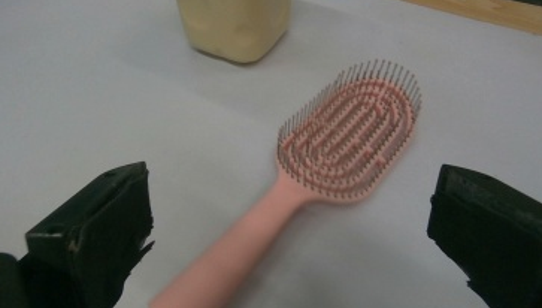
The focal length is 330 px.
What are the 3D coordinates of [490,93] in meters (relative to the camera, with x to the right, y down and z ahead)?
(0.178, -0.049, 0.271)

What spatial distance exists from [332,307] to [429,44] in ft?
0.845

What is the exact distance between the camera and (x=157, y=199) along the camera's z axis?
0.705 ft

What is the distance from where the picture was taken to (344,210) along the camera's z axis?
0.686 feet

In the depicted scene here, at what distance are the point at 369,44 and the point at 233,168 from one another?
18.5 centimetres

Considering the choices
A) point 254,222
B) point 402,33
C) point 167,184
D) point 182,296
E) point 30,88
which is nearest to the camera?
point 182,296

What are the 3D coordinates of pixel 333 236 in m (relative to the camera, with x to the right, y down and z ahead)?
(0.038, 0.051, 0.199)

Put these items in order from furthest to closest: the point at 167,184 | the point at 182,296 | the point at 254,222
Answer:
1. the point at 167,184
2. the point at 254,222
3. the point at 182,296

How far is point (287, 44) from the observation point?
1.033ft

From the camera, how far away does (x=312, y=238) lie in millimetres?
198

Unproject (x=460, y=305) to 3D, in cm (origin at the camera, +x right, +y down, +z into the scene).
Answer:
(10.1, 8.1, 17.5)

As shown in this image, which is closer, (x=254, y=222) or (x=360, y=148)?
(x=254, y=222)

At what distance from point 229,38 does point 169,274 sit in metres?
0.187

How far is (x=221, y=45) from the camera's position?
0.280 meters

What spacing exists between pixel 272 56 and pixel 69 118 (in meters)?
0.184

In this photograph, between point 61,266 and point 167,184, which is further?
point 167,184

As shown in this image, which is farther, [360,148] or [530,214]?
[360,148]

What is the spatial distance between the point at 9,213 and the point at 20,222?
0.012 m

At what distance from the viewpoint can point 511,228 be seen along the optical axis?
67 mm

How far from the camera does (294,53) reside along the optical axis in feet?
1.006

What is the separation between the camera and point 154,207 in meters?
0.211

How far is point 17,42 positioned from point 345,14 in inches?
13.48

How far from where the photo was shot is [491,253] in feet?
0.238
